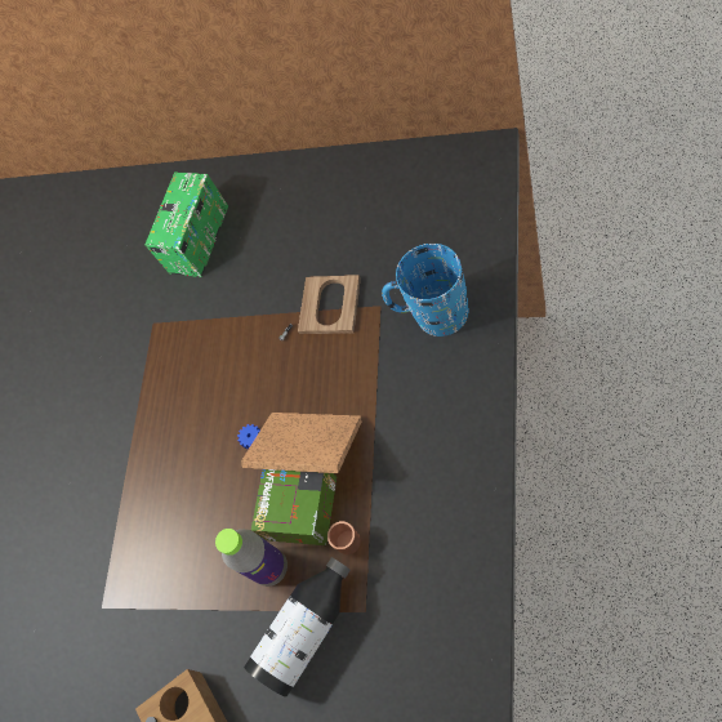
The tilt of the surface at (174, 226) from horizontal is 0 degrees.
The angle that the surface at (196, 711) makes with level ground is 0 degrees.
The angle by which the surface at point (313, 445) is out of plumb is 55 degrees.
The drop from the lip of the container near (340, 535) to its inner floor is 1.4 inches.
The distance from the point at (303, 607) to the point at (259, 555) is 3.4 inches.
